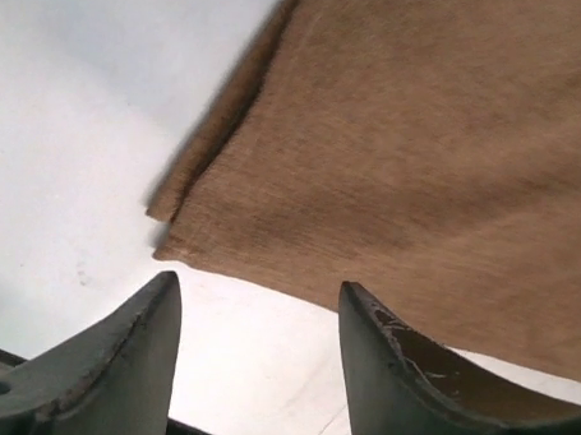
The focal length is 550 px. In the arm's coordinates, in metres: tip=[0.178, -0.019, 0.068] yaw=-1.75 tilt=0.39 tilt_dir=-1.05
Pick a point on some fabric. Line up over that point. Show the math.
Fabric: at (506, 152)
Going straight down, the gripper lands at: (210, 189)
Gap right in the picture ≈ 0.124 m
Gap up in the picture ≈ -0.006 m (measured in the arm's xy plane; from this camera angle, the point appears above the landing spot)
Picture right, in the arm's axes = (cos(yaw), sin(yaw)) = (cos(-1.75), sin(-1.75)) = (-0.178, -0.984)
Picture up, in the arm's axes = (-sin(yaw), cos(yaw)) = (0.984, -0.178)
Move = gap right × picture right + gap up × picture up = 0.124 × (-0.178, -0.984) + (-0.006) × (0.984, -0.178) = (-0.028, -0.121) m
New position = tip + move = (0.178, -0.019) + (-0.028, -0.121) = (0.150, -0.140) m
Length of the move = √((-0.028)² + (-0.121)²) = 0.124 m
Lined up already (within 0.02 m)? 0.124 ≥ 0.02, so no
